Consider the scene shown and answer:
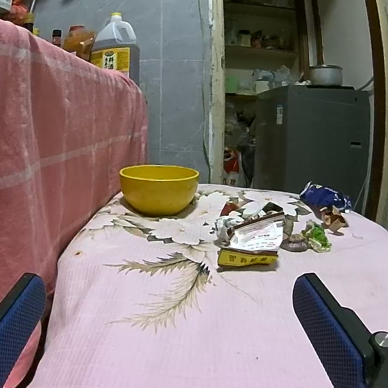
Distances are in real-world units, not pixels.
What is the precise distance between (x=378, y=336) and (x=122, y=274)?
0.796 ft

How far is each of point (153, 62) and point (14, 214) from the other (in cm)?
79.4

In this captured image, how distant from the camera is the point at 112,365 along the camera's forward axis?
166 millimetres

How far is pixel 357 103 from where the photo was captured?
1275mm

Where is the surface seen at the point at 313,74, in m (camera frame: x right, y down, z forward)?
(0.669, -0.643, 1.422)

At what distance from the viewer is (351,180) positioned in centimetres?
133.7

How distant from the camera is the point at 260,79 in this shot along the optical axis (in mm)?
2160

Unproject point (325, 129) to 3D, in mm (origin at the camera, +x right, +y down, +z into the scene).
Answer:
(634, -304, 1284)

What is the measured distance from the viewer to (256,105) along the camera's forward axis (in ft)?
5.60

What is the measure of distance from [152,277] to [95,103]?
0.27 m

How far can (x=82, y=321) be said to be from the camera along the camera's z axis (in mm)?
207

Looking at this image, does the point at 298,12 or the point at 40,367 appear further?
the point at 298,12

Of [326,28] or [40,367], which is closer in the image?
[40,367]

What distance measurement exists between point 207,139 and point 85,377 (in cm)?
84.5

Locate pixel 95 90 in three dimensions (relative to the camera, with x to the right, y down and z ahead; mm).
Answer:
(-144, -155, 400)

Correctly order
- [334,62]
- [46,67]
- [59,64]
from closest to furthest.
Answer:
[46,67] → [59,64] → [334,62]

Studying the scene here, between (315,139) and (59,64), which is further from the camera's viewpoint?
(315,139)

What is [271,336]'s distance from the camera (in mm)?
202

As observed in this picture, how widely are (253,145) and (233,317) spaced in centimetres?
169.0

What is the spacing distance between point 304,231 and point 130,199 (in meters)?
0.28

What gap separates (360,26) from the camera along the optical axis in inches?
49.54

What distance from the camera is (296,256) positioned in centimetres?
32.8

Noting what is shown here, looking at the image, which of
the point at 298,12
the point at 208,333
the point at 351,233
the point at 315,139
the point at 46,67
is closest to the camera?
the point at 208,333
